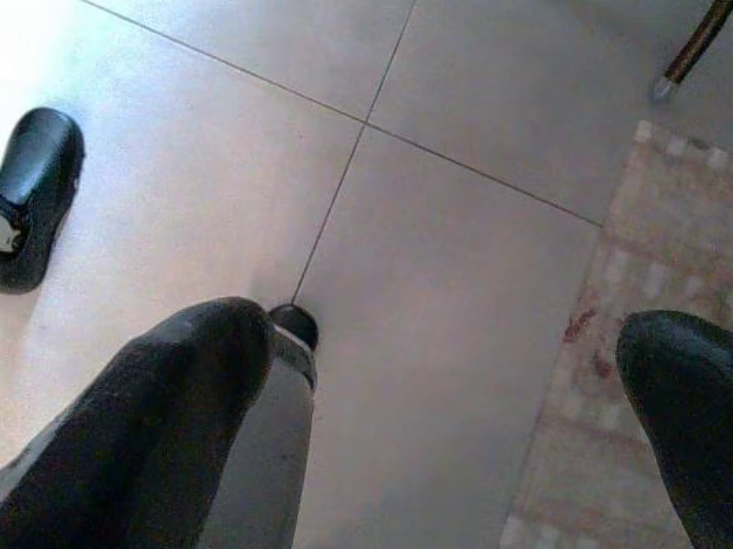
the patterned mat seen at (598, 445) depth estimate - 66 cm
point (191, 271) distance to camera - 61 cm
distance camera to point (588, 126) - 64 cm
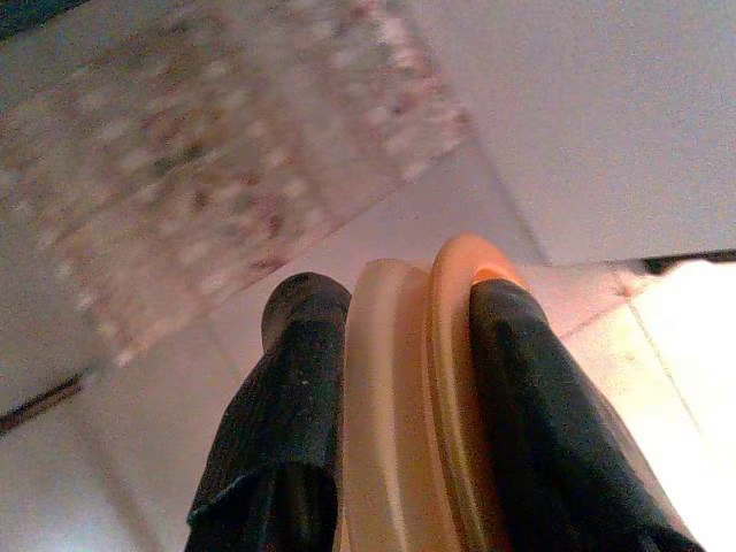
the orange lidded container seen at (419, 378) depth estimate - 8 cm
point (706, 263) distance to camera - 76 cm
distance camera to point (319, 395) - 6 cm
